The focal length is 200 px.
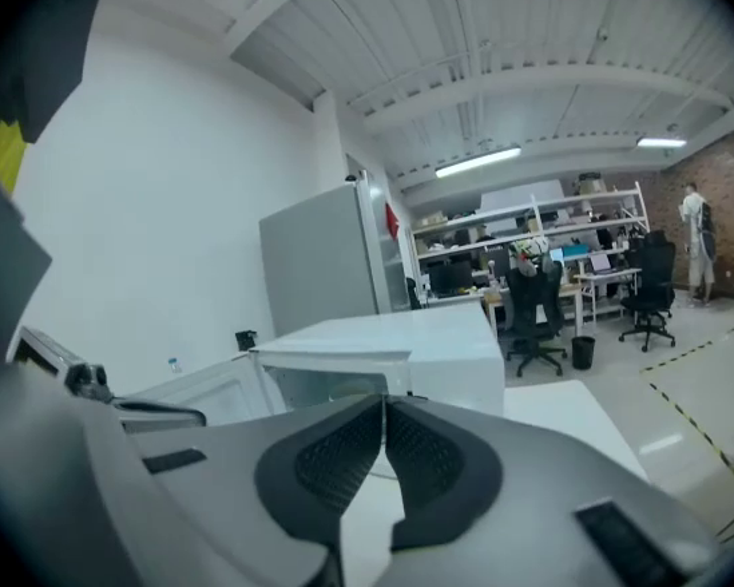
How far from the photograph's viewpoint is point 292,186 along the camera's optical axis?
1217mm

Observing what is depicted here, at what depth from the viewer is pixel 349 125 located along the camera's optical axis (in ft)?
5.056

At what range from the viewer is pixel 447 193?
3.322m

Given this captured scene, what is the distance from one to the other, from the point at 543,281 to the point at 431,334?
1.775 meters

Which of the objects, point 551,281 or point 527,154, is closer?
point 551,281

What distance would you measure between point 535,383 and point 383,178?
257.1 cm

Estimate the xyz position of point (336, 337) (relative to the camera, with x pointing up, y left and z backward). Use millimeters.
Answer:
(-81, 57, -368)

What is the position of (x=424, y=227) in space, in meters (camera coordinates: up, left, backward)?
(1.072, -0.925, -3.119)

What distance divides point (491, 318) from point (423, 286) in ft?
4.658

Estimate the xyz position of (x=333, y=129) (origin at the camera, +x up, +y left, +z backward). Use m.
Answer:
(1.335, 0.293, -1.383)

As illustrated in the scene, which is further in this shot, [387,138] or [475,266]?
[475,266]

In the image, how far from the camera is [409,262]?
3.265 m

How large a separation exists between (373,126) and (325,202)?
1815mm

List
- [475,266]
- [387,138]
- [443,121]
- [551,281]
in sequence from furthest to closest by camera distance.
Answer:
[475,266]
[387,138]
[443,121]
[551,281]

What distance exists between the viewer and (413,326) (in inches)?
13.28

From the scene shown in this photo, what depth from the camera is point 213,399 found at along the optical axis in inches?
11.51

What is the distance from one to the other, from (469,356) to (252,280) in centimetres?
99.6

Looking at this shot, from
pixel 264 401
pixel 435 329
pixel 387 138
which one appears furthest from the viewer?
pixel 387 138

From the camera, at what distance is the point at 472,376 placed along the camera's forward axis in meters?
0.173

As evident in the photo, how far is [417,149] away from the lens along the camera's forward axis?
2.571 metres

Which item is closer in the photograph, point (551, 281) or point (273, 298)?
point (273, 298)

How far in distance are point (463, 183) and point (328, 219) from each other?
137.32 inches

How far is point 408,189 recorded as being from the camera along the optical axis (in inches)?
142.22
